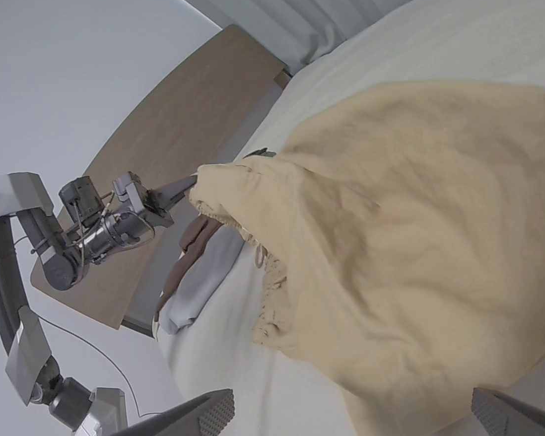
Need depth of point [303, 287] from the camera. Its depth is about 18.2 centimeters.
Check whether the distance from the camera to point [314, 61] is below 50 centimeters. no
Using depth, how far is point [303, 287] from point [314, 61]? Around 141.8 centimeters, point to point.
